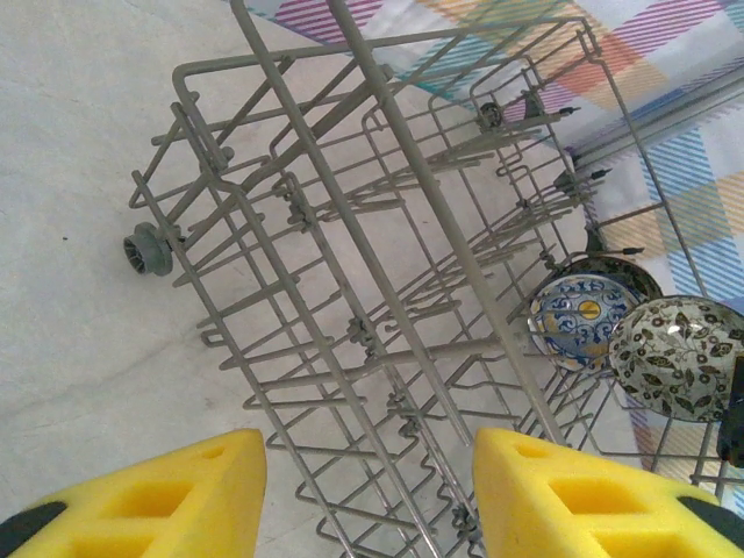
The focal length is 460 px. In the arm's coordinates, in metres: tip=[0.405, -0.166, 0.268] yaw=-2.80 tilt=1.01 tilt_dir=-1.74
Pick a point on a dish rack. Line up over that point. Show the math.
Dish rack: at (349, 267)
Where the gripper would land: (117, 460)
Error right in the picture ≈ 0.164 m
Error up in the picture ≈ 0.162 m
Picture right, in the arm's axes = (cos(yaw), sin(yaw)) = (cos(-2.80), sin(-2.80)) = (-0.942, -0.335)
Picture up, in the arm's axes = (-sin(yaw), cos(yaw)) = (0.335, -0.942)
Move = error right × picture right + error up × picture up = 0.164 × (-0.942, -0.335) + 0.162 × (0.335, -0.942) = (-0.100, -0.208) m
Target = tip + move = (0.405, -0.166) + (-0.100, -0.208) = (0.305, -0.374) m
Length of the move = √((-0.100)² + (-0.208)²) = 0.231 m
Lined up before moving (within 0.02 m)? 0.231 ≥ 0.02, so no
